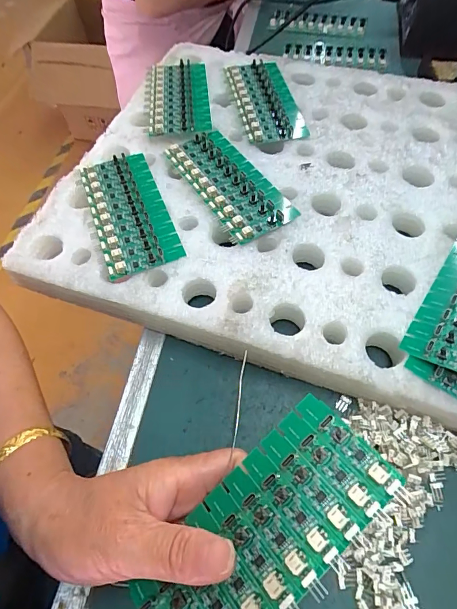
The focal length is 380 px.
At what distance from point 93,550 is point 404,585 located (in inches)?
6.91

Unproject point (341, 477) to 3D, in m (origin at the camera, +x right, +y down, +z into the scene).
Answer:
(0.056, 0.086, 0.191)

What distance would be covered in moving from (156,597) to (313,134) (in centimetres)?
38.9

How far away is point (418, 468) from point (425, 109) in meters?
0.355

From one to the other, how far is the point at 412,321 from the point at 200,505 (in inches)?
7.42

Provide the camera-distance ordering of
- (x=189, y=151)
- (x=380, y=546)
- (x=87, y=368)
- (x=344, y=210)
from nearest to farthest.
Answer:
1. (x=380, y=546)
2. (x=344, y=210)
3. (x=189, y=151)
4. (x=87, y=368)

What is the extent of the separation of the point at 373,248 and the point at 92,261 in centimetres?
22.8

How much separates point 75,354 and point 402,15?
3.557 ft

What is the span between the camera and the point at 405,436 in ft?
0.829

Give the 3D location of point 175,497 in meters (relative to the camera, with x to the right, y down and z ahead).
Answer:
(-0.028, 0.102, 0.203)

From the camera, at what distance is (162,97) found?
0.410 m

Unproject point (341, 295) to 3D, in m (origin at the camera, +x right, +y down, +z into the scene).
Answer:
(0.085, -0.007, 0.289)

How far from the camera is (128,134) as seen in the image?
0.393 metres

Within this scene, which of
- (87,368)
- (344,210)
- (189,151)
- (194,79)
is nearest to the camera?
(344,210)

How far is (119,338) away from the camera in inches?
45.79

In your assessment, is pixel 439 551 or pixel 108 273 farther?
pixel 108 273

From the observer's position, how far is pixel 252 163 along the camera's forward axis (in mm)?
371

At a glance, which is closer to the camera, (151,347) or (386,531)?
(386,531)

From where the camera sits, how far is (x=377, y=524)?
0.232 meters

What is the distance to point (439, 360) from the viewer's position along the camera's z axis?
0.250 meters

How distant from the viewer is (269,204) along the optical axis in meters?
0.330

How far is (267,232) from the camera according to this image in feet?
1.056

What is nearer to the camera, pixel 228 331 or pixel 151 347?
pixel 228 331
